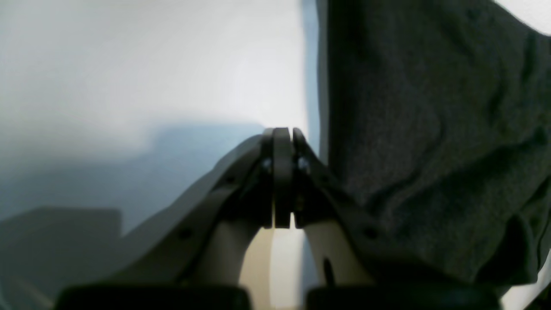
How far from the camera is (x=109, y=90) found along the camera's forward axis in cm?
9.9

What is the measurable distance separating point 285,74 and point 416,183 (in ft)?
0.370

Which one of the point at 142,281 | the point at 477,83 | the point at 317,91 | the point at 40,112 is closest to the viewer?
the point at 142,281

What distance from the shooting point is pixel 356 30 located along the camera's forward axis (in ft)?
0.439

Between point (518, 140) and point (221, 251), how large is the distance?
25.4 centimetres

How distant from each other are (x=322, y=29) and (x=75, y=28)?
11.3cm

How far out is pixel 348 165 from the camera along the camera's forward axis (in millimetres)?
137

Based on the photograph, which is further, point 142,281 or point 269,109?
point 269,109

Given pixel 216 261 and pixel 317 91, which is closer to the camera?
pixel 216 261

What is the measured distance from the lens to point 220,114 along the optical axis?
0.371 ft

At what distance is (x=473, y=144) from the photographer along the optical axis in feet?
0.578

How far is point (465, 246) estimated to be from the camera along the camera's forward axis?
0.171m

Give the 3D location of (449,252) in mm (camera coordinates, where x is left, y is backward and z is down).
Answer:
(-122, -167, 68)

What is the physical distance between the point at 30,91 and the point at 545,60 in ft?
1.179

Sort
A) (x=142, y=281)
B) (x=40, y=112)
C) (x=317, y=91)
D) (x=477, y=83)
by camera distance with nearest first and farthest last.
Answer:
(x=142, y=281) → (x=40, y=112) → (x=317, y=91) → (x=477, y=83)

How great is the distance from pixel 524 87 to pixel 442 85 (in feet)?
0.320

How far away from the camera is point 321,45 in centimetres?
12.9

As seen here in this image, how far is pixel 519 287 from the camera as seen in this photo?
0.195 meters

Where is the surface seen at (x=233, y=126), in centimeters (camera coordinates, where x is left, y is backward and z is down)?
(2.3, -11.5, -1.5)

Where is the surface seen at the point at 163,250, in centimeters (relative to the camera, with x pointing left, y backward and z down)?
(2.8, -5.7, 2.3)

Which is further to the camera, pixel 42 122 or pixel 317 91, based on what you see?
pixel 317 91

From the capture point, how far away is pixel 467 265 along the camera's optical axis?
173 millimetres

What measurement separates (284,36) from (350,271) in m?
0.112
